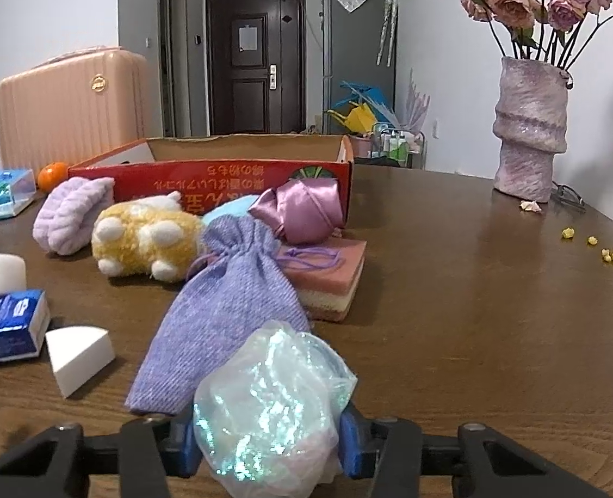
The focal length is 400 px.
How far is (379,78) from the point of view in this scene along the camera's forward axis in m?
2.942

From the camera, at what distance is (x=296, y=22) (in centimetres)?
428.3

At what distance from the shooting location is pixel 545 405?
0.636 feet

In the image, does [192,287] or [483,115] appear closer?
[192,287]

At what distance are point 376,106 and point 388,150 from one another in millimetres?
478

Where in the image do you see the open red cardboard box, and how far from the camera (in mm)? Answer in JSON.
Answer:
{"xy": [216, 179], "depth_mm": 412}

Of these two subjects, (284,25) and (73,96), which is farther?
(284,25)

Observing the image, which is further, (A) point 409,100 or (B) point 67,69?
(A) point 409,100

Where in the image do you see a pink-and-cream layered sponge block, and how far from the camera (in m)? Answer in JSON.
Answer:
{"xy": [330, 283], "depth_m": 0.252}

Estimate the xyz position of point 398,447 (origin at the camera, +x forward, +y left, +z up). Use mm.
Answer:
(78, -21, -42)

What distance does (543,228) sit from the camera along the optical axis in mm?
489

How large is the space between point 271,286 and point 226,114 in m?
4.928

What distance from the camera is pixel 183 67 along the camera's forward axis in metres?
3.713

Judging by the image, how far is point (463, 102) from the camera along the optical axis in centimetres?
151.4

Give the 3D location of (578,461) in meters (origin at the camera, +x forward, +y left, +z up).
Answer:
(0.153, -0.145, -0.102)

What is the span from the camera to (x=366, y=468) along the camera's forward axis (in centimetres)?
8.8

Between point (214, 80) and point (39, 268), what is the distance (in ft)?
15.754

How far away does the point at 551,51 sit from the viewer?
510mm

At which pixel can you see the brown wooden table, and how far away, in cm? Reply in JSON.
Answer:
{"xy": [460, 321], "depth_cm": 27.3}

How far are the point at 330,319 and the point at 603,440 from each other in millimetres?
192

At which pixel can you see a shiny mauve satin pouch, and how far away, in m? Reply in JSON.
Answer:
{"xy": [303, 212], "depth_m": 0.287}
